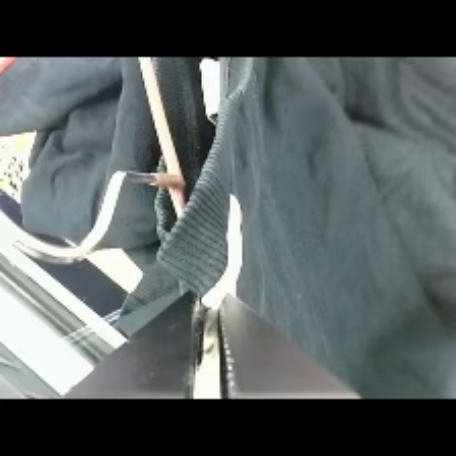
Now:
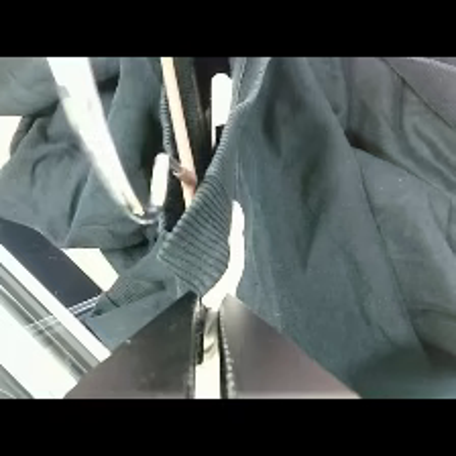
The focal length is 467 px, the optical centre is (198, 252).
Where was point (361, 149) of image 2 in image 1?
[362, 123]
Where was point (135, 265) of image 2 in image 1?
[157, 261]
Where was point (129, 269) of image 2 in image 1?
[151, 267]
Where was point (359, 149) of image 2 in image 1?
[360, 124]
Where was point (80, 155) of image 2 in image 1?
[95, 162]
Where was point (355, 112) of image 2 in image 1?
[352, 89]
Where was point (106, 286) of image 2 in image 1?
[132, 284]
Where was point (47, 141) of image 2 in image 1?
[64, 152]
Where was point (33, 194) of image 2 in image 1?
[54, 204]
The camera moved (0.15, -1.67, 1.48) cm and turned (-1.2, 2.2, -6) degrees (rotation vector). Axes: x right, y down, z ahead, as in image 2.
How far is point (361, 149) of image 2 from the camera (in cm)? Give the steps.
Same point in image 1: (362, 123)
Lens distortion: small
With the camera's turn undone = (362, 123) rotated by (1.2, -2.2, 6) degrees = (356, 131)
Disparity in y = 131 - 149 = -18 px
Pixels from centre = 131 - 252 = -121 px
Depth = (focal length * move down - pixels from centre * move ahead) / disparity = (467 * (-1.67) - (-121) * 1.48) / (-18) = (-779.89 - (-179.08)) / (-18) = -600.81 / (-18) = 33.4 cm
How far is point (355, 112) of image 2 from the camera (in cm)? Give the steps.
Same point in image 1: (352, 89)
Lens distortion: small
With the camera's turn undone = (352, 89) rotated by (1.2, -2.2, 6) degrees = (350, 96)
Disparity in y = 96 - 112 = -16 px
Pixels from centre = 96 - 252 = -156 px
Depth = (focal length * move down - pixels from centre * move ahead) / disparity = (467 * (-1.67) - (-156) * 1.48) / (-16) = (-779.89 - (-230.88)) / (-16) = -549.01 / (-16) = 34.3 cm
